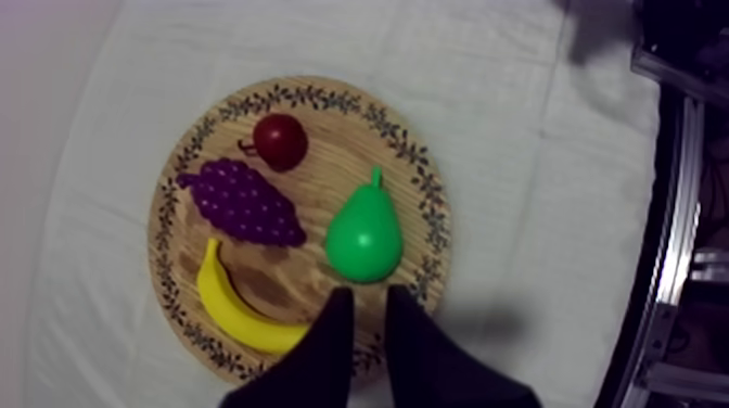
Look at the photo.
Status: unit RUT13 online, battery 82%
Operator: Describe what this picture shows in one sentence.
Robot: A robot gripper is above a round wooden board with a leafy border, which holds toy fruit and lies on a white cloth.
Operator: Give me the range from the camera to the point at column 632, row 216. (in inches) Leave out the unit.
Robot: 13.8
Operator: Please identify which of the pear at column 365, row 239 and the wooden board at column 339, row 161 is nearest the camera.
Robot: pear
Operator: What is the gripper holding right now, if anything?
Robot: Nothing, its jaws are open
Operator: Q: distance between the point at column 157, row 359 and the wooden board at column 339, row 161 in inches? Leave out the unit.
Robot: 12.4
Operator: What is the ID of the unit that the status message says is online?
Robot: RUT13
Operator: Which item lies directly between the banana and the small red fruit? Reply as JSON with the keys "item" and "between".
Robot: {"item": "purple grapes", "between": ["yellow banana", "small red fruit"]}
